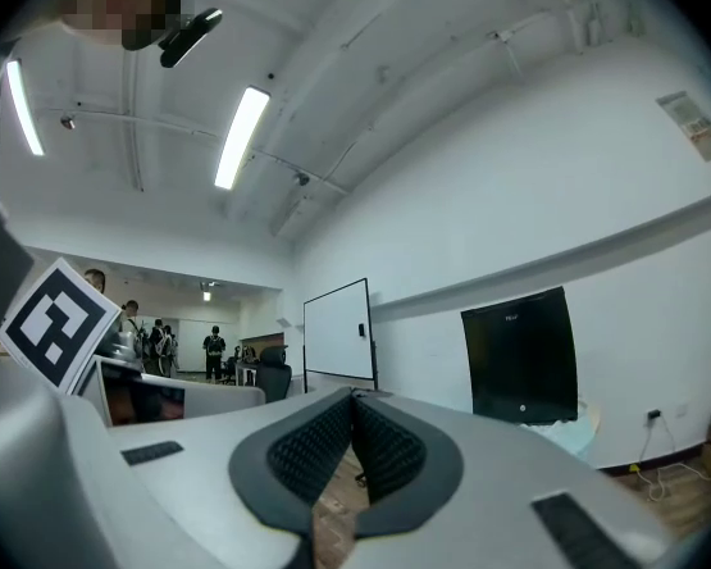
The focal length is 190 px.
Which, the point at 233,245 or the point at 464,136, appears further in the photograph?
the point at 233,245

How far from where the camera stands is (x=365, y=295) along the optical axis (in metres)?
1.687

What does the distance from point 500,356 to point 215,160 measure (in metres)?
3.272

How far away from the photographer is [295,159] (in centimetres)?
208.4

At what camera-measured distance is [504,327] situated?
1.983ft

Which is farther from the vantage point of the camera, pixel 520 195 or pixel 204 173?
pixel 204 173

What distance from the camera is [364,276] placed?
1.965 meters

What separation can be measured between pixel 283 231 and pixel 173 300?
4497 millimetres

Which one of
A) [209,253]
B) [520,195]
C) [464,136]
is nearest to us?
[520,195]

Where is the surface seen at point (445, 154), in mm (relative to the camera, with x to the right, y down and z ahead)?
(769, -1121, 1416)

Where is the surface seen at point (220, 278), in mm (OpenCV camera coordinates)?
(-2037, -105, 2576)

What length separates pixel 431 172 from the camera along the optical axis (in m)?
1.514

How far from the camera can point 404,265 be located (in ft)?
5.279

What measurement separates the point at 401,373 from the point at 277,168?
108.57 inches

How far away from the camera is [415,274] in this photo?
1.515m

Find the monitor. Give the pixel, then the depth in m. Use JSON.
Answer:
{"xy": [518, 356], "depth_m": 0.545}

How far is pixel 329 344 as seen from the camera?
1.977m

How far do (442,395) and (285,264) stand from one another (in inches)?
121.63
